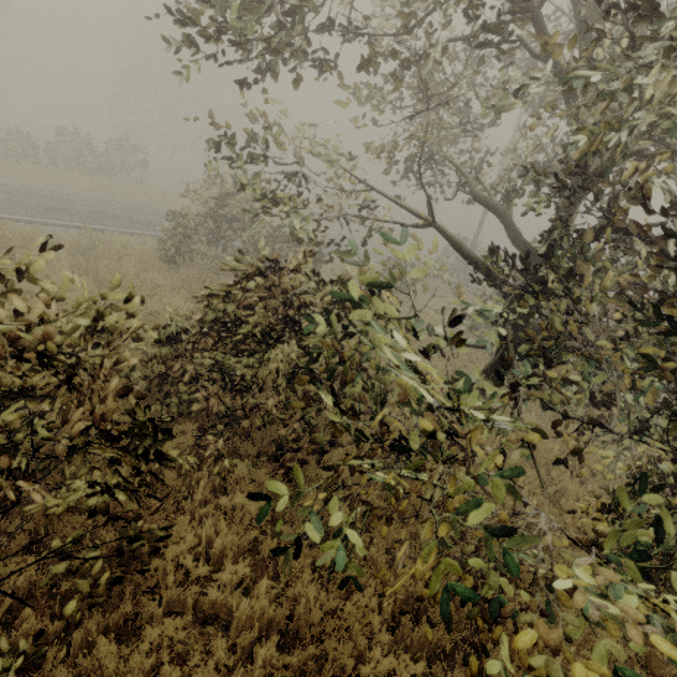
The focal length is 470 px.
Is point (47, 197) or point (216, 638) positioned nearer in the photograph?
point (216, 638)

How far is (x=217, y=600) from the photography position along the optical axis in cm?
482

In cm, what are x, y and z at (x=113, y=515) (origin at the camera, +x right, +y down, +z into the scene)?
(-171, 134, 398)

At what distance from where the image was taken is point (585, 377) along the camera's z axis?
442 cm

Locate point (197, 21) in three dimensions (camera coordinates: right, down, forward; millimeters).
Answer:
(-1599, -3640, 5222)

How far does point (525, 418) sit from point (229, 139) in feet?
26.6

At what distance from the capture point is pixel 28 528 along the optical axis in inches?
190

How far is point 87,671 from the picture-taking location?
397 centimetres

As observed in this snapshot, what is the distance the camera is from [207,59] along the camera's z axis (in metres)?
5.45

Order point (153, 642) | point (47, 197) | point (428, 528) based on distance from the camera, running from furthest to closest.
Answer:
point (47, 197), point (153, 642), point (428, 528)

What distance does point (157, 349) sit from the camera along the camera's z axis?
6.82 metres

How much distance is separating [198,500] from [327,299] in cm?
284

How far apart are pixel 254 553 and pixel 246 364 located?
6.91ft

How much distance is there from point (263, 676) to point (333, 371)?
2643 millimetres

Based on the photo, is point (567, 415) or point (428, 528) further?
point (567, 415)

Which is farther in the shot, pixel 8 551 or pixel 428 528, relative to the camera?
pixel 8 551

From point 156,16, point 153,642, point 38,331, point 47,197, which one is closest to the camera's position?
point 38,331

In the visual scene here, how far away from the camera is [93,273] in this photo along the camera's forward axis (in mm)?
12120

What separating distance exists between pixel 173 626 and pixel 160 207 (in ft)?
79.3

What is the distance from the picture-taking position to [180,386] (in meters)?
6.78

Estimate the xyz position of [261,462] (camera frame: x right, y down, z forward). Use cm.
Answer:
(-93, 152, 622)

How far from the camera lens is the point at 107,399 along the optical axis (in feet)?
9.47

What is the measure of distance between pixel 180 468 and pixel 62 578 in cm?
168
